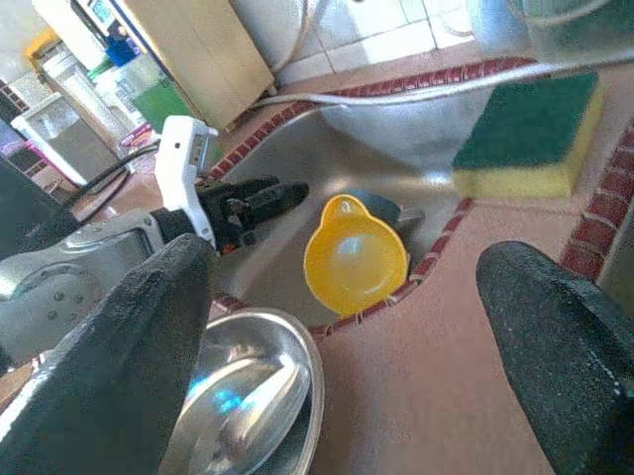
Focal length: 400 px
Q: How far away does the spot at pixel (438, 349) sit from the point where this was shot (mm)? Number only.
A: 192
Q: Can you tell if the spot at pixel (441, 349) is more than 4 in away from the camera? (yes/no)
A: Yes
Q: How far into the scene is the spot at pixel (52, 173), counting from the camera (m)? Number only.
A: 0.918
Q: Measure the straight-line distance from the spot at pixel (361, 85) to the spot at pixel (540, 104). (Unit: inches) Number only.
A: 12.4
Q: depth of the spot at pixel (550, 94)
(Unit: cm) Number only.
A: 25.6
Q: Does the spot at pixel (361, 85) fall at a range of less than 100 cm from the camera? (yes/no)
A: Yes
